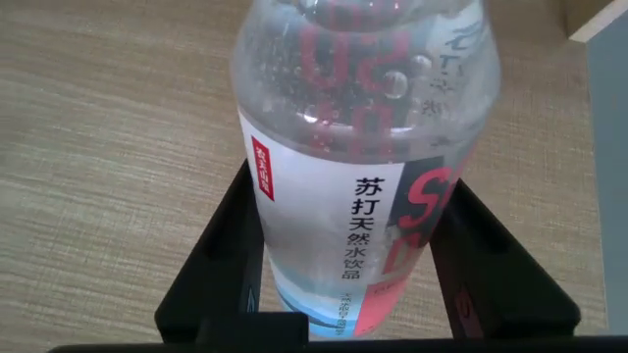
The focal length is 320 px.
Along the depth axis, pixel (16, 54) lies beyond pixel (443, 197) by 6.5 inches.
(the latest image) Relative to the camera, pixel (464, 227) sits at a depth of 3.4 inches.
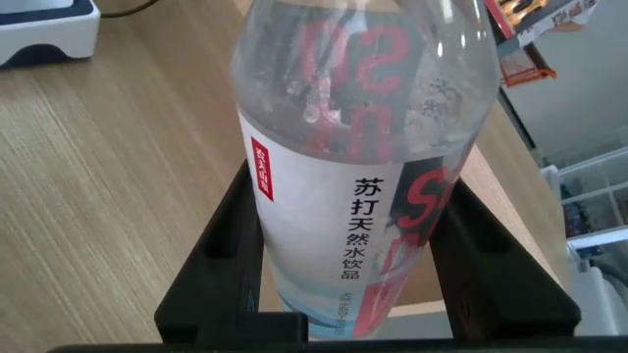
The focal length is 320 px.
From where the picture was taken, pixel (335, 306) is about 4.1 inches away.
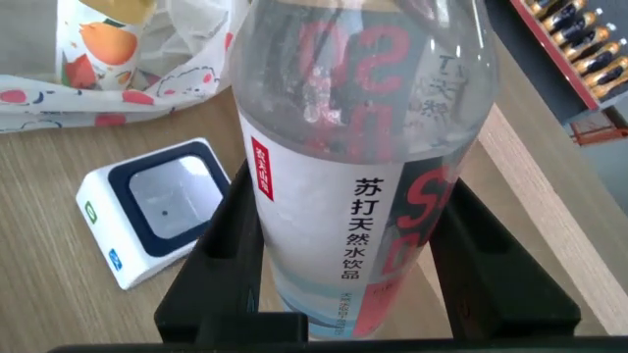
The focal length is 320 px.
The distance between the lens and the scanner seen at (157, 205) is 10.8 inches.
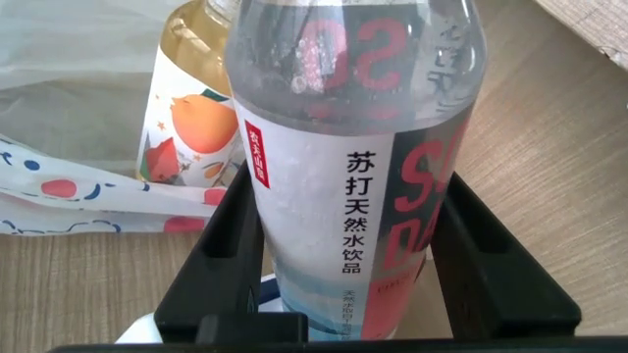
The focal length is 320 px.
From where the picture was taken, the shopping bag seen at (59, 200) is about 6.7 inches away.
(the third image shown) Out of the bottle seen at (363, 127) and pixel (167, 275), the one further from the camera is pixel (167, 275).
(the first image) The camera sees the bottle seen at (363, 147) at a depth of 2.4 inches.
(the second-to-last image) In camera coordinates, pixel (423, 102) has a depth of 2.4 inches.
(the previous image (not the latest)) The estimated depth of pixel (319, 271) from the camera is 3.6 inches.
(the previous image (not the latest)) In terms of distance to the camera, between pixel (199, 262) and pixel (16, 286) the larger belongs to pixel (16, 286).
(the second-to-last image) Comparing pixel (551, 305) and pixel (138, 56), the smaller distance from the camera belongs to pixel (551, 305).
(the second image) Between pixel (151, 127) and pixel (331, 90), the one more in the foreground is pixel (331, 90).
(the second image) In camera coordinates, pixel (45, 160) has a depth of 11.7 inches.
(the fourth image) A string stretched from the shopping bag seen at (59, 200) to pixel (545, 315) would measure 8.3 inches.
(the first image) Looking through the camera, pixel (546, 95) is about 10.3 inches away.
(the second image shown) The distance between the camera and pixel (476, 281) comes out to 2.9 inches.
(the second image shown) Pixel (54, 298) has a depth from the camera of 10.4 inches.
